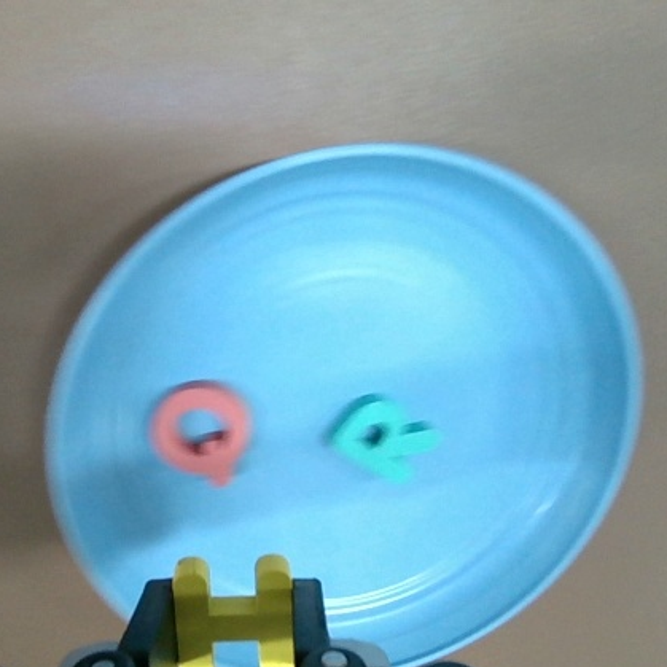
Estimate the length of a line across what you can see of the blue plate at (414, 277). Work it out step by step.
Real size ~ 18.8 cm
Edges: (69, 343), (633, 448)
Apparent size = sqrt((633 - 69)**2 + (448 - 343)**2) = 574 px
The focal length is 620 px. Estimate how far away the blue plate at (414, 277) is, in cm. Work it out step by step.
Distance from the camera = focal length * real size / apparent size = 620 * 18.8 / 574 = 20.3 cm
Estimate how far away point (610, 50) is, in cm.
18.8
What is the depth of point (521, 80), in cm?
18.8
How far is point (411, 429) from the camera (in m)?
0.219
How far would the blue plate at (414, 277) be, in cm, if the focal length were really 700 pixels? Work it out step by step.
Distance from the camera = focal length * real size / apparent size = 700 * 18.8 / 574 = 22.9 cm
